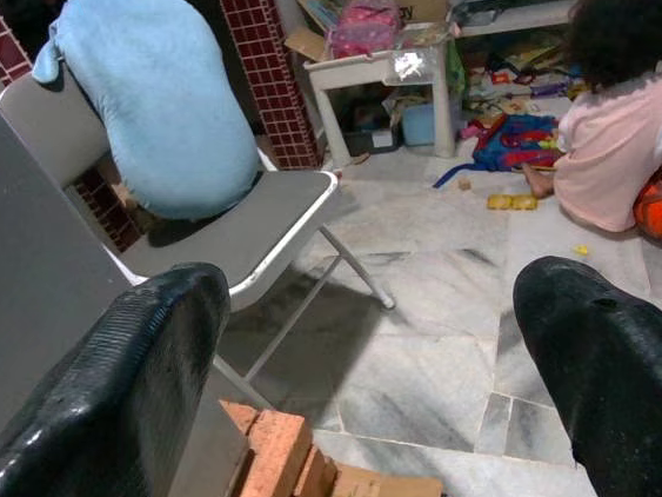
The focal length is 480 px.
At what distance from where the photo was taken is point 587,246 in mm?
1209

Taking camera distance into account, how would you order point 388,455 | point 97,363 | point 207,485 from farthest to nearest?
1. point 388,455
2. point 207,485
3. point 97,363

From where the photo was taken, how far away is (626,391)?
0.067 meters

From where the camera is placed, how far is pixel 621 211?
3.818 feet

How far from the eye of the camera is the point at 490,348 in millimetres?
1049

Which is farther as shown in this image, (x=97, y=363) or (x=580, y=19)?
(x=580, y=19)

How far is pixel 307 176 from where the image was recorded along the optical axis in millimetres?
1012

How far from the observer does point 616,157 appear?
108.8 centimetres

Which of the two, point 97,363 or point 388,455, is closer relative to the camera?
point 97,363

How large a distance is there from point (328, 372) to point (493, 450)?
1.309ft

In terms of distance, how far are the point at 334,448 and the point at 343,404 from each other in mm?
100

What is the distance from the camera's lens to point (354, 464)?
3.033 feet

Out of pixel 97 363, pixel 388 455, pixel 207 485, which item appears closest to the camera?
pixel 97 363

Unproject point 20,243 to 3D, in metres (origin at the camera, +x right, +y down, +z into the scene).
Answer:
(-0.278, -0.005, 0.437)

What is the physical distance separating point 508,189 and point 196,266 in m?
1.516

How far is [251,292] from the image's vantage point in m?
0.794

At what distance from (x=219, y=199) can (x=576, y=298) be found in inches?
37.03

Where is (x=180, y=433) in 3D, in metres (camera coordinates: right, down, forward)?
(-0.026, 0.032, 0.082)

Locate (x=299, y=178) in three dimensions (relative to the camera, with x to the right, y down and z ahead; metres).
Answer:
(-0.066, -0.146, 1.012)

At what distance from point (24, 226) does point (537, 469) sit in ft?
2.818

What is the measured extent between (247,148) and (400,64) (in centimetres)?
71.7

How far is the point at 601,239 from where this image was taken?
3.987 feet
